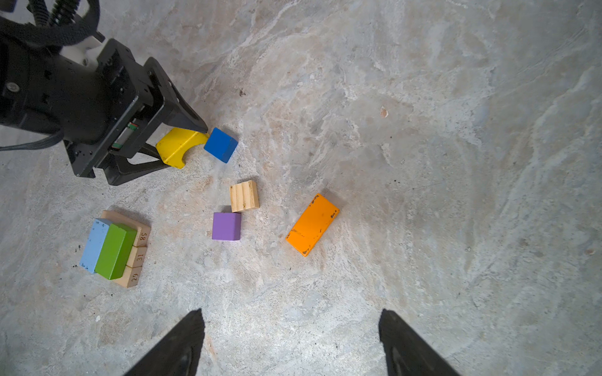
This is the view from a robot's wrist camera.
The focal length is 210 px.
Q1. Which way should the green bar at [120, 238] be pushed to move it toward the middle of the photo, left or right?
A1. right

Q2. If a scanner bar swept this photo starting at its right side, which would it pass over sooner, the purple cube at [226, 221] or the orange bar at [320, 213]?
A2. the orange bar

Q3. After a horizontal flip of the picture, which one should I tell a viewer is the rightmost, the green bar at [120, 238] or the purple cube at [226, 221]?
A3. the green bar

Q4. Which direction, right or left, must x grow across the image so that the orange bar at [320, 213] gets a larger x than the blue cube at [220, 145]?
A4. right

